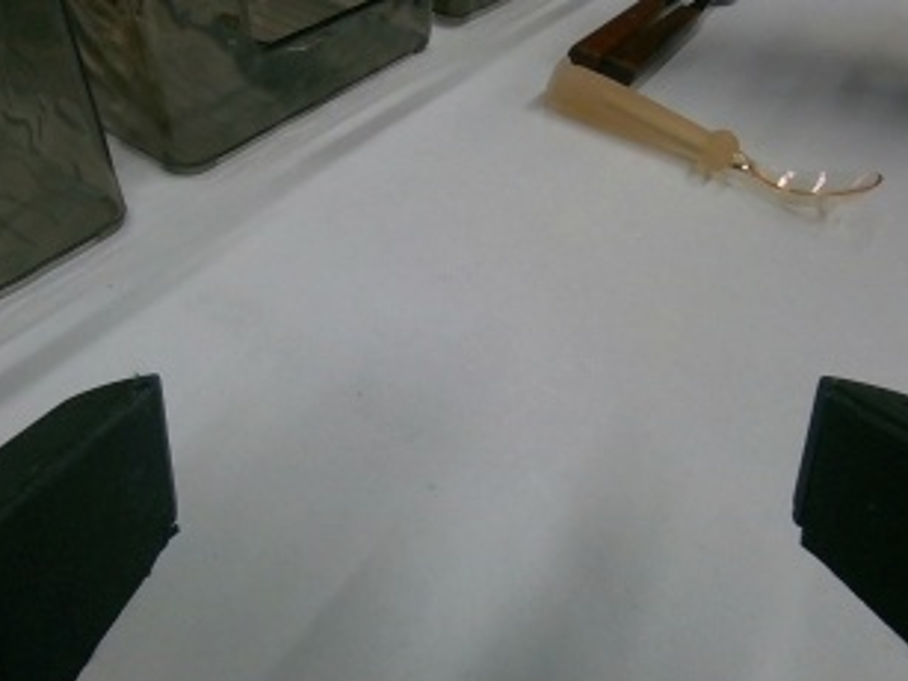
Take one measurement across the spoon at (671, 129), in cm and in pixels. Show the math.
Actual size ≈ 12.6 cm
Edge pixels: (549, 85), (849, 194)
Apparent size = sqrt((849 - 549)^2 + (194 - 85)^2) = 319 px
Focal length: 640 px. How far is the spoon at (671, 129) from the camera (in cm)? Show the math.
Distance from the camera = focal length * actual size / apparent size = 640 * 12.6 / 319 = 25.3 cm
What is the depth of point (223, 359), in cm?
17.0
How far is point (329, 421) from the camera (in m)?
0.160
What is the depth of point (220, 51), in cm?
20.2
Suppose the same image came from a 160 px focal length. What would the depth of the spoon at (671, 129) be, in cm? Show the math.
Distance from the camera = focal length * actual size / apparent size = 160 * 12.6 / 319 = 6.3 cm
